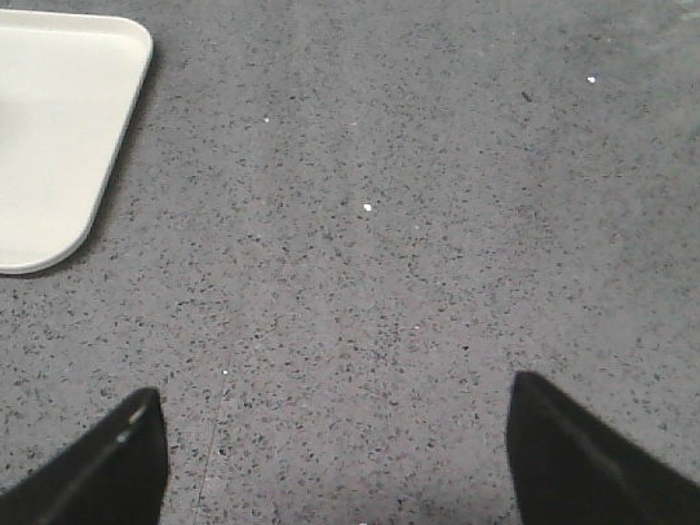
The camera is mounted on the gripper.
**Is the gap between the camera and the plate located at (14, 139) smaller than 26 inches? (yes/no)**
Yes

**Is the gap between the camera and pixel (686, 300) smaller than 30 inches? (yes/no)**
Yes

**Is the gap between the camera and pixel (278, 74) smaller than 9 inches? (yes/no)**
No

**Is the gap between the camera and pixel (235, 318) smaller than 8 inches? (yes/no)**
No

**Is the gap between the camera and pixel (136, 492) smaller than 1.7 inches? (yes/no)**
No

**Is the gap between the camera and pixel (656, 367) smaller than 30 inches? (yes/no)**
Yes

